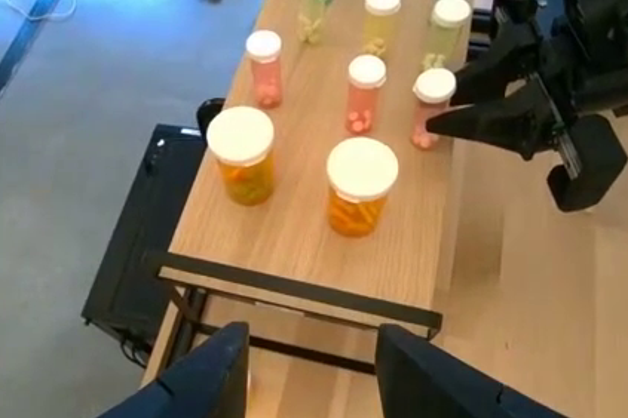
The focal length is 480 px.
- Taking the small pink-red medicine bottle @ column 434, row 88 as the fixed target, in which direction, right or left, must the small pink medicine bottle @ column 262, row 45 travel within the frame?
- right
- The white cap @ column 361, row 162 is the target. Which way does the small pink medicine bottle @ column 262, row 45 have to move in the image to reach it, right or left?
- right
